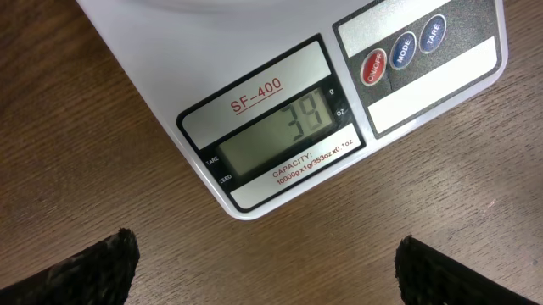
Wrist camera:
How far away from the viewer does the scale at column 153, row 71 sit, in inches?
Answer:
4.1 inches
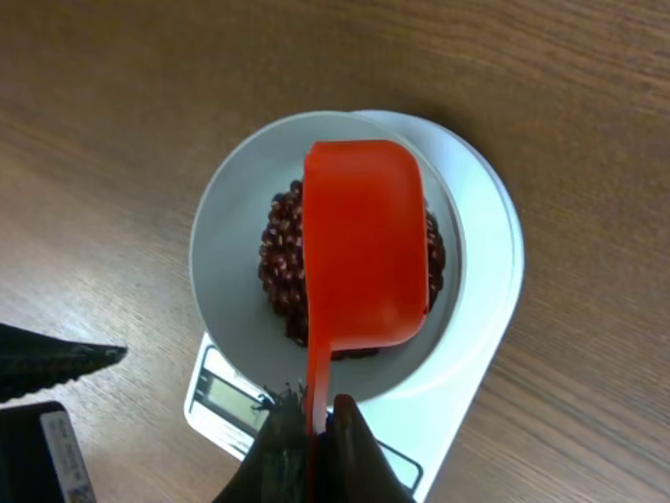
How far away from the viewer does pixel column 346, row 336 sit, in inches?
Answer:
3.5 inches
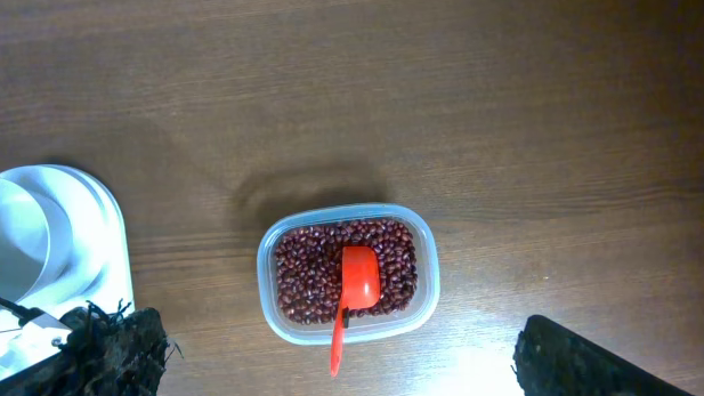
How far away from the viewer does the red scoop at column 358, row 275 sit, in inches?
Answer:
13.0 inches
